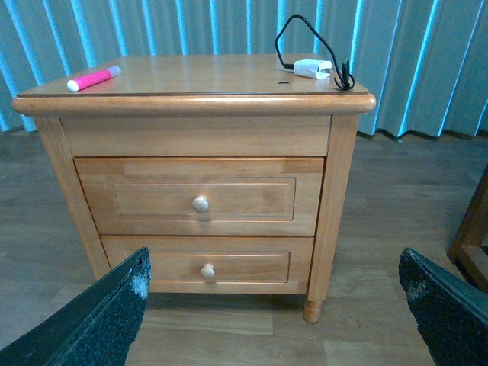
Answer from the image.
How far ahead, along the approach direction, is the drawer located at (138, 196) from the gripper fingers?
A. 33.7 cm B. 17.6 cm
A
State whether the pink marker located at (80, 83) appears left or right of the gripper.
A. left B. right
A
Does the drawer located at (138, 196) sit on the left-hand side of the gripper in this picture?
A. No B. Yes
B
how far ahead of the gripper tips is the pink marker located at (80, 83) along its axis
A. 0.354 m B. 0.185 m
A
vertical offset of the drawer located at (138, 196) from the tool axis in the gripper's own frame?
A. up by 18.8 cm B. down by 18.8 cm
B
